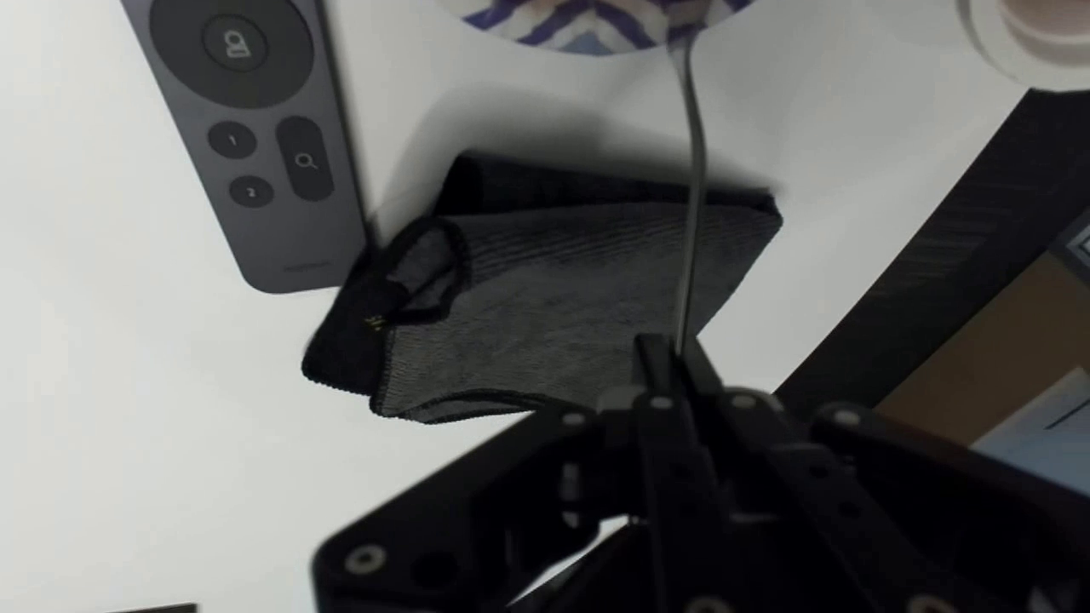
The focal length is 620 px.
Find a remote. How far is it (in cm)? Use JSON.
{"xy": [282, 195], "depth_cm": 20.7}
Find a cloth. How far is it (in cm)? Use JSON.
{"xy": [546, 298], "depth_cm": 26.9}
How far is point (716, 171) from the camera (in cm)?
25.4
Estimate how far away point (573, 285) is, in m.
0.253
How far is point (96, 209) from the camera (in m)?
0.202
